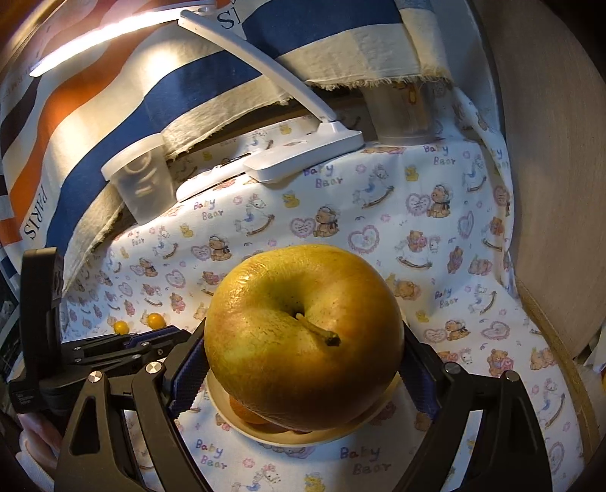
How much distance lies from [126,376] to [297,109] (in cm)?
35.1

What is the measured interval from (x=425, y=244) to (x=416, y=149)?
0.105 meters

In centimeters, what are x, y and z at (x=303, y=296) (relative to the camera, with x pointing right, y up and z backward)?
(0.0, -1.6, -8.7)

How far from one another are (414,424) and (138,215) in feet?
1.288

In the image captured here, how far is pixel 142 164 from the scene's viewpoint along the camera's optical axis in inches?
9.10

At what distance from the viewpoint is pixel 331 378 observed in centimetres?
6.7

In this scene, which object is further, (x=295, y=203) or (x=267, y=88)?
(x=267, y=88)

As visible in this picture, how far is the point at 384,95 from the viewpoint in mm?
193

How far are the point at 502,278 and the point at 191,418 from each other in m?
0.400

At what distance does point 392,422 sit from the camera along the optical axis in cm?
13.5

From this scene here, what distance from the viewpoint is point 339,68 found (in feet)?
0.505

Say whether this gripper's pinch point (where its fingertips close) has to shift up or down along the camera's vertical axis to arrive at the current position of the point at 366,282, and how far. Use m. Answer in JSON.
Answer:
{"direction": "up", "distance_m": 0.026}

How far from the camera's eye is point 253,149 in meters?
0.313

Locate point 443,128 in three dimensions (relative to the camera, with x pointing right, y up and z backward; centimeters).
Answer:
(18.7, 17.0, -23.4)

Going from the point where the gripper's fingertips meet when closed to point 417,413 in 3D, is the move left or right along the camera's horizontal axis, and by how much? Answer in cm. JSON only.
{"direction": "right", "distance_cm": 8.8}

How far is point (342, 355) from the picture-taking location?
70mm

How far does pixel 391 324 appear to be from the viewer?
0.261ft

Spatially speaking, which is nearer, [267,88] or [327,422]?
[327,422]

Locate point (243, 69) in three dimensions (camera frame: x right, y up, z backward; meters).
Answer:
(-0.084, 0.258, -0.239)

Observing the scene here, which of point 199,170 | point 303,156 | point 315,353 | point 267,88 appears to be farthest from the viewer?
point 199,170

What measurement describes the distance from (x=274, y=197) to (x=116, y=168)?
21.8cm

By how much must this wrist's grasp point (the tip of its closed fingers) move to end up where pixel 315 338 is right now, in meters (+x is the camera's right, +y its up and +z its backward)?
(0.003, 0.010, 0.057)

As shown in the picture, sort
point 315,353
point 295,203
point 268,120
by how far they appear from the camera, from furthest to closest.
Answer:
point 268,120 → point 295,203 → point 315,353

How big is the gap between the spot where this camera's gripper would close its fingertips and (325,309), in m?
0.053

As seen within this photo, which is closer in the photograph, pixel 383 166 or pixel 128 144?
pixel 383 166

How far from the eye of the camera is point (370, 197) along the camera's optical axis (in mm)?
233

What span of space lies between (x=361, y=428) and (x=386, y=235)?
197 mm
